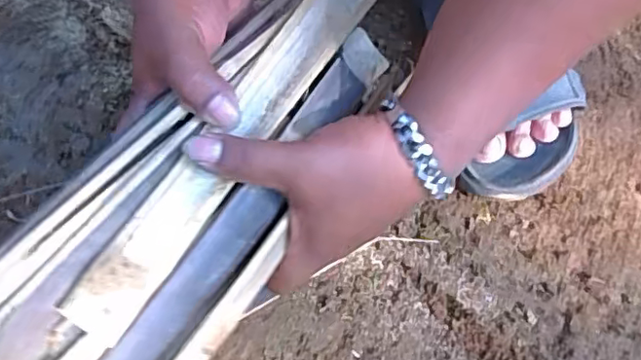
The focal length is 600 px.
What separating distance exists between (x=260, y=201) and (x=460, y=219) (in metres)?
0.213

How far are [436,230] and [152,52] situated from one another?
10.37 inches

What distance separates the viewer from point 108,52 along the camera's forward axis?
1.784 ft

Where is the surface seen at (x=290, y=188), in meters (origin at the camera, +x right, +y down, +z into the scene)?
(-0.016, 0.005, 0.311)

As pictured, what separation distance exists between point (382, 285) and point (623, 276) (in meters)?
0.185

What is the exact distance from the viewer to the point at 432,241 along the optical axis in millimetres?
477

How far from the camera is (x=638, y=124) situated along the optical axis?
539mm

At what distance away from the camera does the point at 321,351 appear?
1.417ft

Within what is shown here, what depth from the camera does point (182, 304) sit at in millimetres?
316

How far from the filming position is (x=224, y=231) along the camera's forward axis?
0.322 meters

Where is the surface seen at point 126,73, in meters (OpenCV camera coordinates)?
(-0.174, -0.094, 0.535)

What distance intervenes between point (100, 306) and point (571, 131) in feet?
1.268

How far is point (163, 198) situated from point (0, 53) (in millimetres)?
334

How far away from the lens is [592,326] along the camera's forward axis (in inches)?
17.56

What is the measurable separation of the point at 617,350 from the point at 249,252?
28.8 centimetres

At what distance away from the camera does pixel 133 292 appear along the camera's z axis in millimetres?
298

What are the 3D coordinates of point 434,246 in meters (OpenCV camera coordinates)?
(0.089, 0.053, 0.475)

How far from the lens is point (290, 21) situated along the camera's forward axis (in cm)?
34.3
